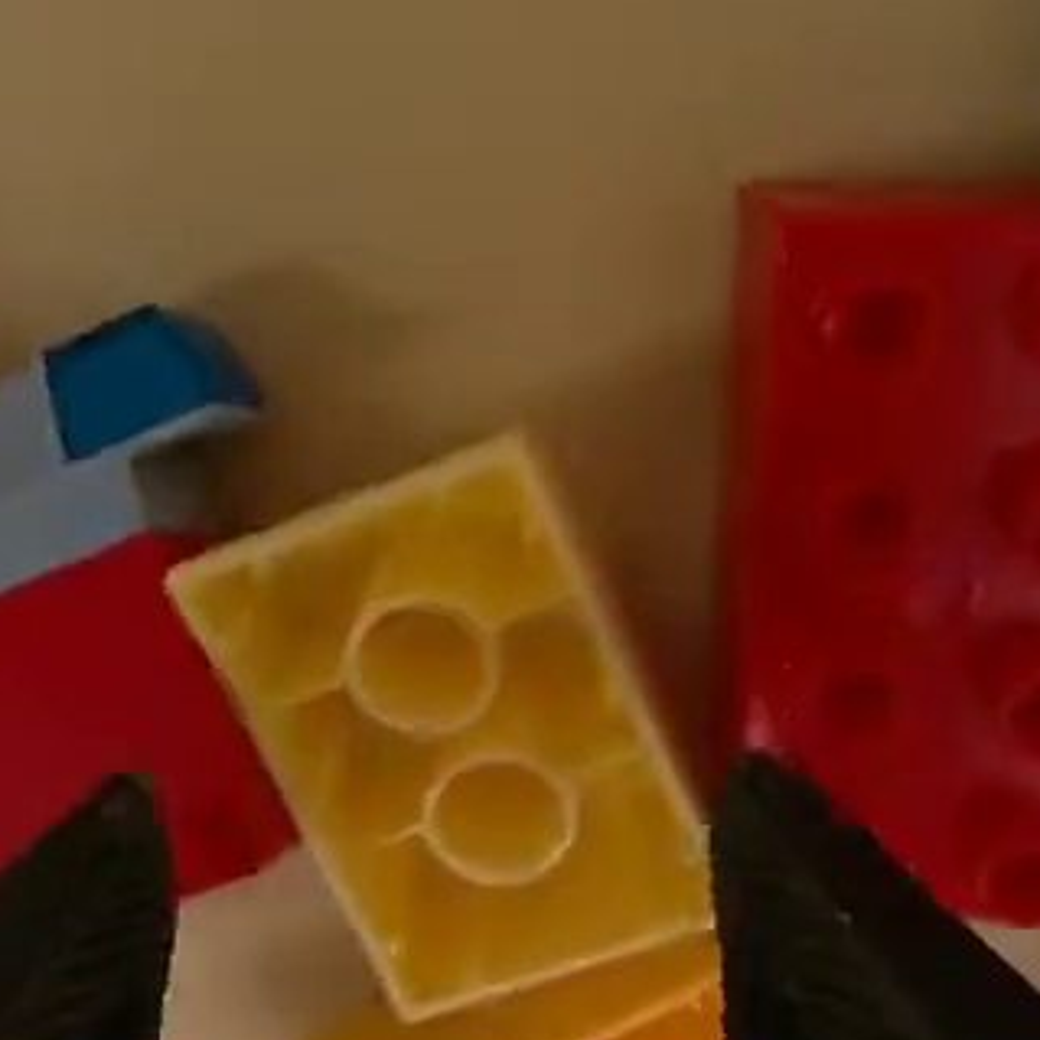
How long is the paler yellow block located at (x=418, y=647) in reality (millimetres)? Roughly is fine. Leave out the unit. 47
width of the paler yellow block located at (x=418, y=647) (millimetres)? Roughly is fine. Leave out the unit. 32
The paler yellow block located at (x=418, y=647) — depth (millimetres)? Roughly is fine. Leave out the unit. 110
